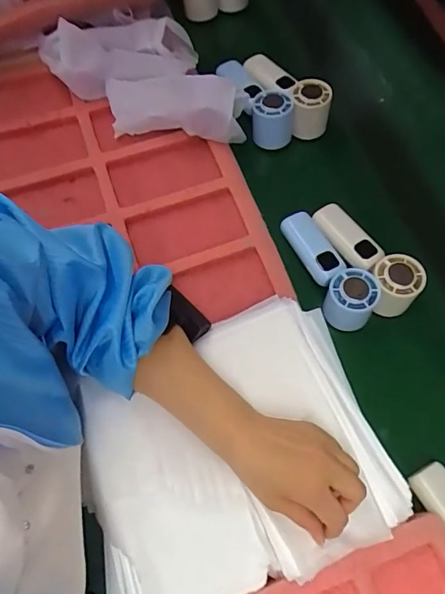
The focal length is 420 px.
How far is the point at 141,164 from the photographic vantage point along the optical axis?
54.0 centimetres

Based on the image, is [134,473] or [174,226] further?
[174,226]

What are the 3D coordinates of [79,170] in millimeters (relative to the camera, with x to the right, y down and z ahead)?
(-183, -162, 534)

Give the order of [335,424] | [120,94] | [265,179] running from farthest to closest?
[265,179] → [120,94] → [335,424]

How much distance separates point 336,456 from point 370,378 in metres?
0.14

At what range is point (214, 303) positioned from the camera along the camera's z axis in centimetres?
48.7

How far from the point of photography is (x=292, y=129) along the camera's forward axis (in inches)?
22.16

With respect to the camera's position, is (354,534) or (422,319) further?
(422,319)

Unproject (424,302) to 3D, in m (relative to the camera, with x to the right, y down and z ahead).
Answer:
(0.237, 0.006, 0.489)

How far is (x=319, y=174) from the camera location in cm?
59.9

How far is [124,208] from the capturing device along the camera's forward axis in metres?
0.51

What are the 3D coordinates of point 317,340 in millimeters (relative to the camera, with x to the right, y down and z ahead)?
(103, 48, 452)

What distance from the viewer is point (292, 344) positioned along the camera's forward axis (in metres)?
0.44

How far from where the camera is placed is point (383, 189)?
2.021 ft

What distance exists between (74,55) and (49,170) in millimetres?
146

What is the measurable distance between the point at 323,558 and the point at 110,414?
9.25 inches

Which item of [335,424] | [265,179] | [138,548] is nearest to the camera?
[138,548]

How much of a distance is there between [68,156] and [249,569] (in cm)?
51.5

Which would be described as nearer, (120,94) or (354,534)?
(354,534)

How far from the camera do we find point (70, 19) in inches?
21.29

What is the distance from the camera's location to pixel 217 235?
1.673 ft

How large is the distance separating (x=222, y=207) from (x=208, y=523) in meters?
0.34

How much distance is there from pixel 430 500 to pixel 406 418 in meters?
0.08
